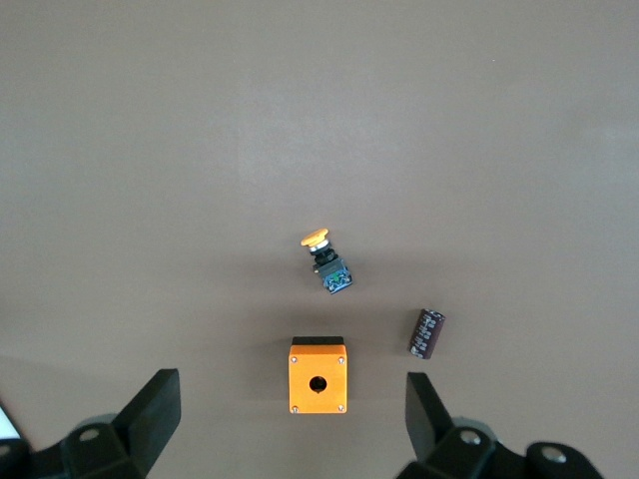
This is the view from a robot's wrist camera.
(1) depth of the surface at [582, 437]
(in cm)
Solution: The depth is 56 centimeters.
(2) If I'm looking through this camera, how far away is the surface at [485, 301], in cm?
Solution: Approximately 53 centimeters.
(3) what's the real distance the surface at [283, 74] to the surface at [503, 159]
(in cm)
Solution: Somewhere around 31 centimeters.
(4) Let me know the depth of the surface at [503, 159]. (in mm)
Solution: Approximately 506 millimeters.
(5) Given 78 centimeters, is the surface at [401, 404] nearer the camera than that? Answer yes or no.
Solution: Yes
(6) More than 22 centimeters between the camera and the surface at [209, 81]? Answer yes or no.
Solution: Yes
